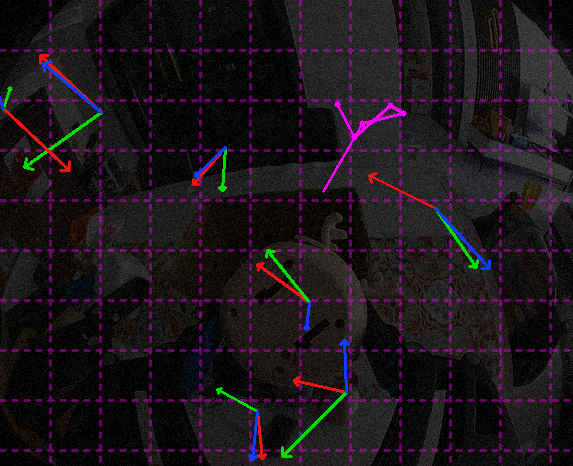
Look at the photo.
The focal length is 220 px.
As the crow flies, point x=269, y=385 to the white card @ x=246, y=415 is 6.0 centimetres.
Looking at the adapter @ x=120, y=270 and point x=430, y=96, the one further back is point x=430, y=96.
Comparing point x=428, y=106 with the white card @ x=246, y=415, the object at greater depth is point x=428, y=106.
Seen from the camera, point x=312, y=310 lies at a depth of 8.7 centimetres.
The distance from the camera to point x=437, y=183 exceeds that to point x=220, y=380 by 19.9 centimetres.
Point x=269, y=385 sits 26.3 centimetres from the camera.
